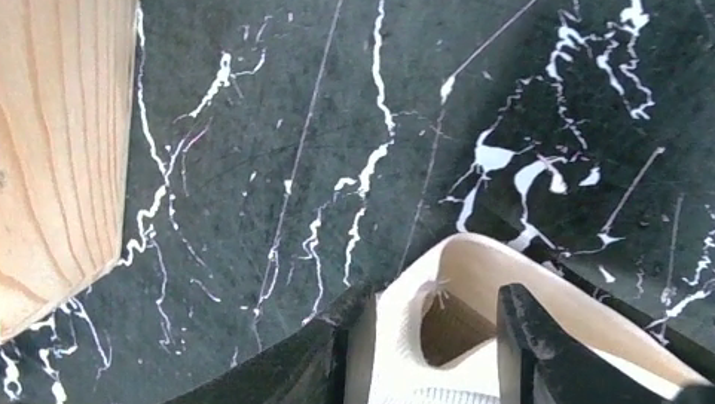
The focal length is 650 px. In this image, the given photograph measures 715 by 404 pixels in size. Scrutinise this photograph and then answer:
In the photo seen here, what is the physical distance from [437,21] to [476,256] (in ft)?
0.194

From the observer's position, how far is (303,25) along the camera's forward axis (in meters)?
0.164

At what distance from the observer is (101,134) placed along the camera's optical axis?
0.207 metres

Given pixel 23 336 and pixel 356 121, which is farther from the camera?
pixel 23 336

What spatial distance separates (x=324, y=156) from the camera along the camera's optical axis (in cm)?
18.1

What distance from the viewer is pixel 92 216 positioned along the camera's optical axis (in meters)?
0.227

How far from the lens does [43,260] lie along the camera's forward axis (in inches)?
8.58

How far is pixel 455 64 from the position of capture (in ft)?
0.482

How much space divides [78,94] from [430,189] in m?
0.099

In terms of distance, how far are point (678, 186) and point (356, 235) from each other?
0.092 metres

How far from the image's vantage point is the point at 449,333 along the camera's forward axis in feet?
0.602

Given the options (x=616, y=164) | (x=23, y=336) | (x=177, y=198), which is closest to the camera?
(x=616, y=164)

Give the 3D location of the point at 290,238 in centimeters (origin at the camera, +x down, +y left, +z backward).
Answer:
(1.1, 2.0, -20.5)

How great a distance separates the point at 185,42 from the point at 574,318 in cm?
12.9

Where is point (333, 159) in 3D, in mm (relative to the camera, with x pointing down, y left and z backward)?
(-11, 6, -180)

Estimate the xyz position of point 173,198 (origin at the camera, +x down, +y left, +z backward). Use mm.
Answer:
(-1, 59, -225)

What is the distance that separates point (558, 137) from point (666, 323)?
0.054m

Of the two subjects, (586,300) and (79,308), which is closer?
(586,300)

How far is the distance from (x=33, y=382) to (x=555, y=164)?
12.63 inches

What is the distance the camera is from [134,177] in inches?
9.05

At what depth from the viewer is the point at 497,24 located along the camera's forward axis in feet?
0.449

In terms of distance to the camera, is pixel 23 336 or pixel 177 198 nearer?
pixel 177 198

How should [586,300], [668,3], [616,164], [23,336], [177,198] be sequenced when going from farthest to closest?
[23,336]
[177,198]
[586,300]
[616,164]
[668,3]
